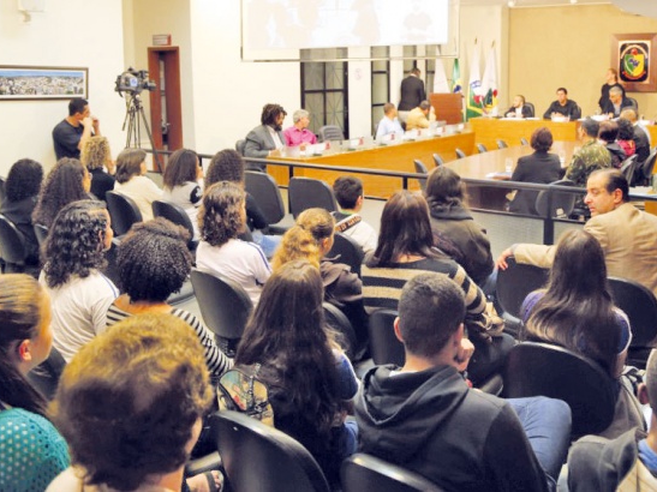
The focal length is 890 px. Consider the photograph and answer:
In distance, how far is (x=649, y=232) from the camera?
13.3ft

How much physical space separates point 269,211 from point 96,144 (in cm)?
135

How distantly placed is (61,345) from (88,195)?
7.68 feet

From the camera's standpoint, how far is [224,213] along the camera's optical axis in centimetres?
405

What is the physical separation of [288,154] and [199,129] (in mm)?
2609

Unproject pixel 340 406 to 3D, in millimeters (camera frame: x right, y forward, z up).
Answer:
(33, 2459, -441)

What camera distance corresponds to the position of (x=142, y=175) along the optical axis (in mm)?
6192

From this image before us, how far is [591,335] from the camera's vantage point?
291 cm

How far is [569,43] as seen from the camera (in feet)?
56.8

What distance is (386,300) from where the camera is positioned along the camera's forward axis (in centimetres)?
345

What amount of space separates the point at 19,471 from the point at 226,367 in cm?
129

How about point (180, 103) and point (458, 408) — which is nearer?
point (458, 408)

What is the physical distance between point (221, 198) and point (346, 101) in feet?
35.0

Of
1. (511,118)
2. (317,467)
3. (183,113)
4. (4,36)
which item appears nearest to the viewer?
(317,467)

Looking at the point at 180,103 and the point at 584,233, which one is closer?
the point at 584,233

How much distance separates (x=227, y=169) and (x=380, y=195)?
172 inches

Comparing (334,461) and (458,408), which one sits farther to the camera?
(334,461)

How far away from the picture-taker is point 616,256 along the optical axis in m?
4.09

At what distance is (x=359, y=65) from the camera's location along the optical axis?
568 inches

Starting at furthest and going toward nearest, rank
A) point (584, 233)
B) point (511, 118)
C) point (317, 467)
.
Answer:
point (511, 118) > point (584, 233) > point (317, 467)

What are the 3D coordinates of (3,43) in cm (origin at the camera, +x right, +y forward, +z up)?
(-296, 831, 184)

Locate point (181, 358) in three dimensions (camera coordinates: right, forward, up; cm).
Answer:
(-24, 151, -19)

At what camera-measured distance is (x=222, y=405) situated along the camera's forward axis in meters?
2.42
